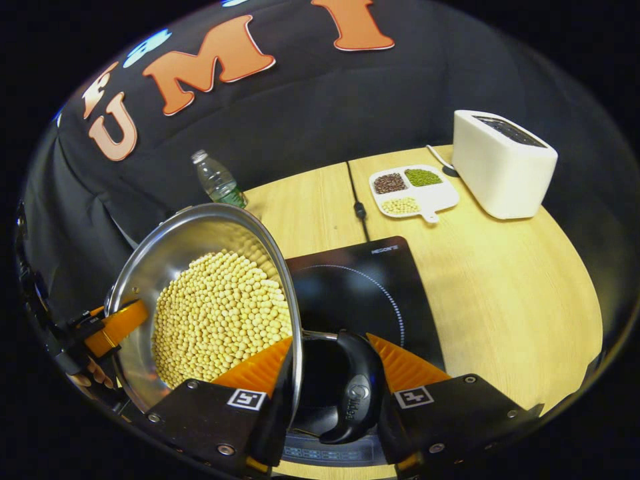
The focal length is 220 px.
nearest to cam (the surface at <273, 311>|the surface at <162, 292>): the surface at <273, 311>
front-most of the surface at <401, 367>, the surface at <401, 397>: the surface at <401, 397>
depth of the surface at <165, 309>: 20.1 cm
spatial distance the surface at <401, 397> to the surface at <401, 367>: 2.9 cm
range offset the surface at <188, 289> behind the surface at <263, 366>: 11.8 cm
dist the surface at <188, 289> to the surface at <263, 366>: 16.6 cm
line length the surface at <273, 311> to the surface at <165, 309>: 15.8 cm
